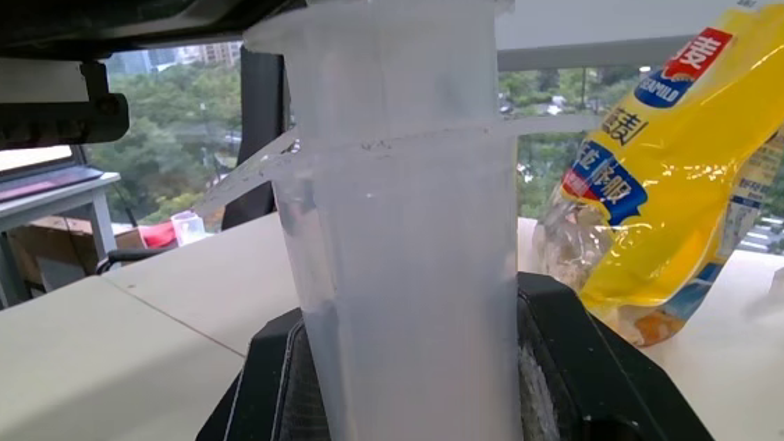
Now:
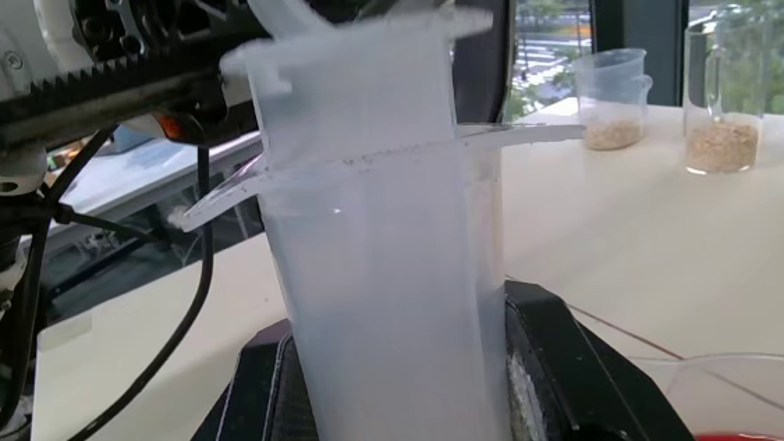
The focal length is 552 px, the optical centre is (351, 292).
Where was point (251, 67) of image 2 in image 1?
moved
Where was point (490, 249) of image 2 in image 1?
moved
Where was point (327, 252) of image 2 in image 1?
moved
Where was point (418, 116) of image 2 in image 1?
moved
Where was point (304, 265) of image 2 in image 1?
moved
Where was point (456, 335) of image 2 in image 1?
moved
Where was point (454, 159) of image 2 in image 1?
moved
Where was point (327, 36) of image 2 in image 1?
moved
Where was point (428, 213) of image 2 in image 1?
moved
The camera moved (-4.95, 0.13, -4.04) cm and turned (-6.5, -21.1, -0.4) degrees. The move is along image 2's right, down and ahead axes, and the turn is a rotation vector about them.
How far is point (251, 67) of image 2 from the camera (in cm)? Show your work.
In image 1: it moved, so can't triangulate
Depth by eye ≈ 7.2 cm
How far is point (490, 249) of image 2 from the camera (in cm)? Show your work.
In image 1: it moved, so can't triangulate
Depth by eye ≈ 7.6 cm
